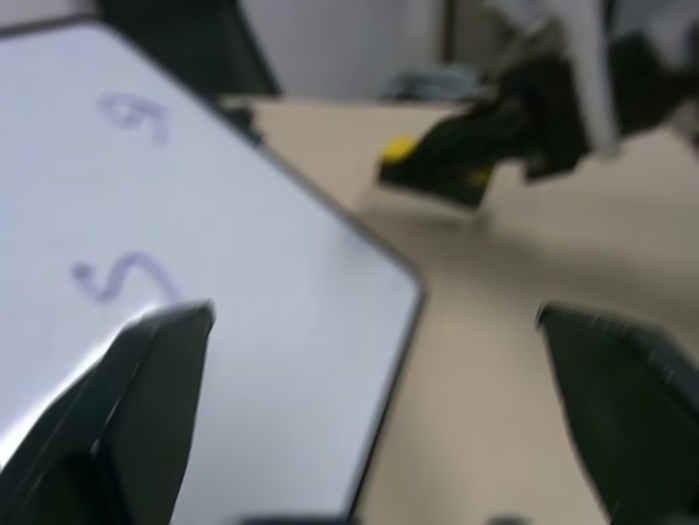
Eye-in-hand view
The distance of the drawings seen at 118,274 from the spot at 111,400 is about 110 millimetres.
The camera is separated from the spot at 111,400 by 62 millimetres.
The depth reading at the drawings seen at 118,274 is 161 millimetres.
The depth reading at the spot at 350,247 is 239 millimetres.
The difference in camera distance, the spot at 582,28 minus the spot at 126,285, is 56 millimetres.
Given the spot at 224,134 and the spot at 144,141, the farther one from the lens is the spot at 224,134.
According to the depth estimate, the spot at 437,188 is 297 millimetres from the camera.
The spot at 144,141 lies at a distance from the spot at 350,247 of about 102 millimetres.
